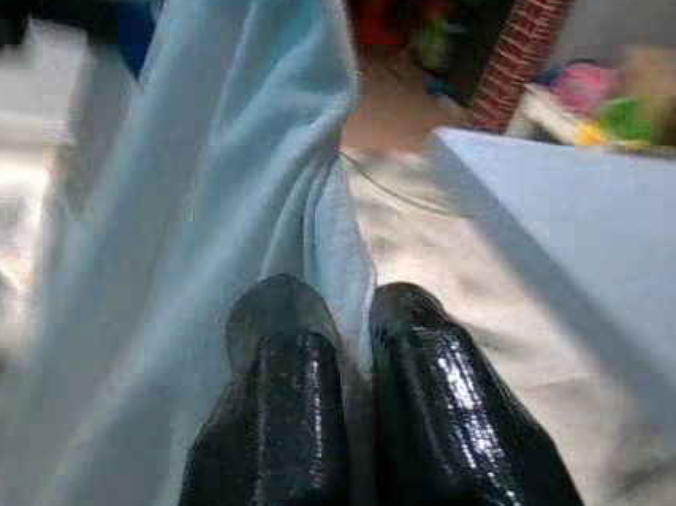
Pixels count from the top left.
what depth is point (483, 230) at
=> 0.605 metres.
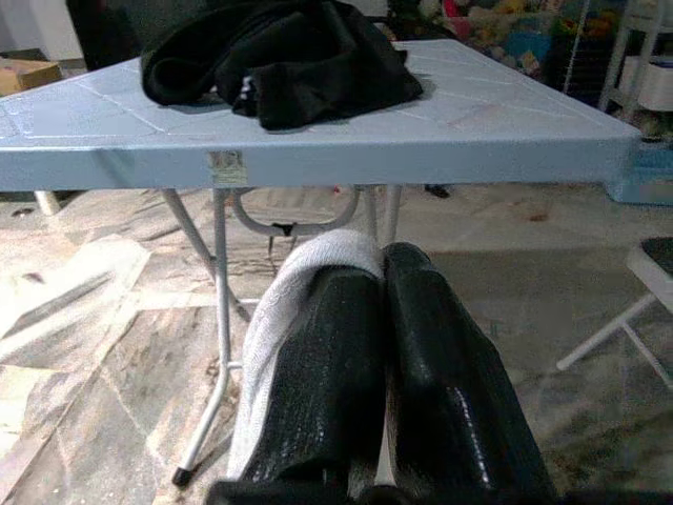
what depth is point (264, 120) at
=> 0.431 metres.
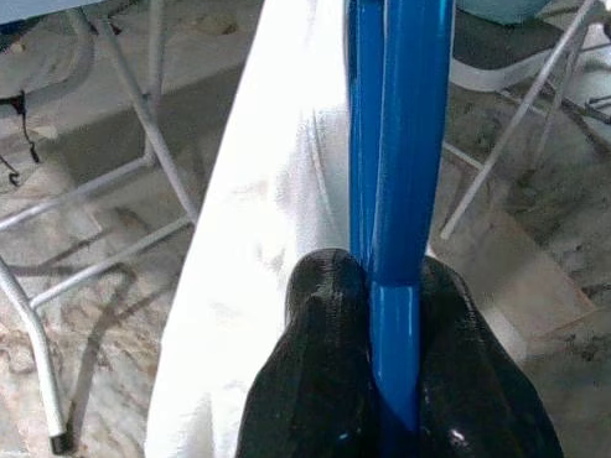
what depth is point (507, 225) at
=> 1.268 metres.
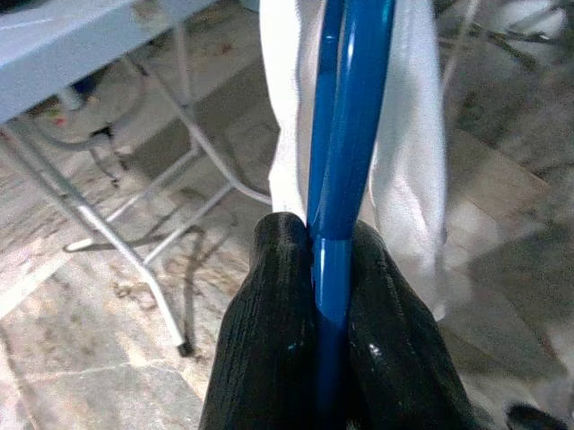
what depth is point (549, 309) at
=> 0.844 metres.
